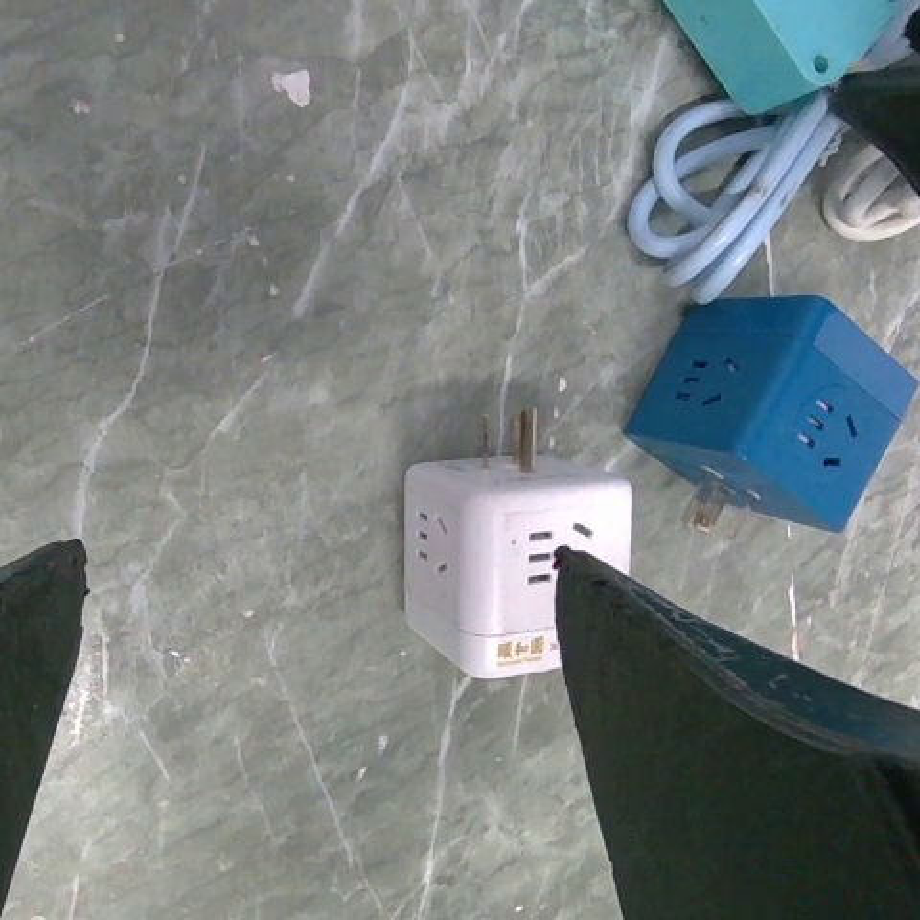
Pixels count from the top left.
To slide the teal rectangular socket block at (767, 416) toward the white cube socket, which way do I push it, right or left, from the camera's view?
left
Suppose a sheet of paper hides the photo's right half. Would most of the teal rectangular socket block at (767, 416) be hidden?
yes
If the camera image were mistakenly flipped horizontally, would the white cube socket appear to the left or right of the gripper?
left
